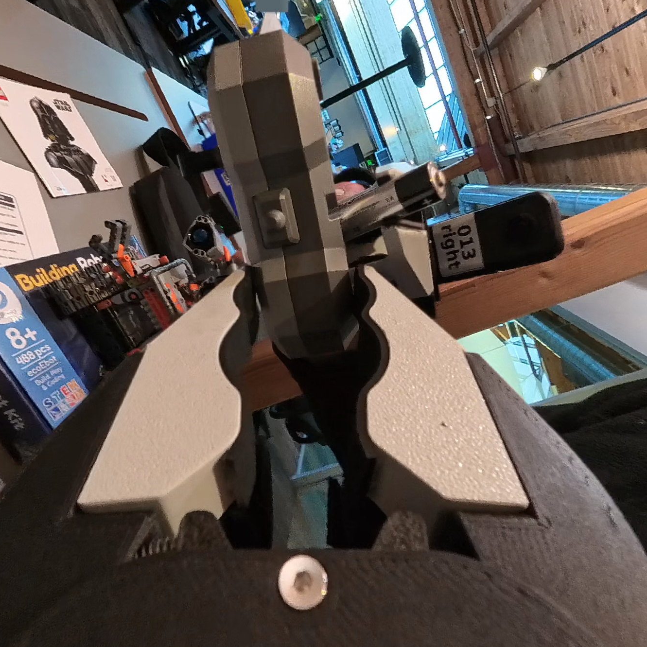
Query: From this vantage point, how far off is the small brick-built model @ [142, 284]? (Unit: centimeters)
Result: The camera is 42.4 cm from the small brick-built model @ [142, 284].
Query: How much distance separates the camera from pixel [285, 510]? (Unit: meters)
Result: It's roughly 2.578 m from the lens.
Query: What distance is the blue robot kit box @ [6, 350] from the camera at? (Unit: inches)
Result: Somewhere near 13.9 in.
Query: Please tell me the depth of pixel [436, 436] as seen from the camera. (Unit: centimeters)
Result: The depth is 7.5 cm.
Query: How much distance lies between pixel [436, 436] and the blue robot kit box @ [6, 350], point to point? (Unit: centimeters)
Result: Best guess: 42.4 cm.
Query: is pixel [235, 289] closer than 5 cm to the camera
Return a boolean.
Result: False
